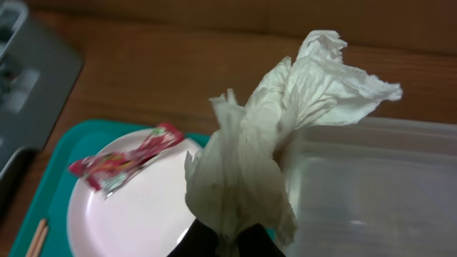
If you read the photo like a line of English text, does the large round white plate at <132, 224> come before or after the middle?
(A) before
(B) after
-> A
To get the teal tray at <91, 135> more centred, should the arm rotate the camera a bit right?
(A) no
(B) yes
-> A
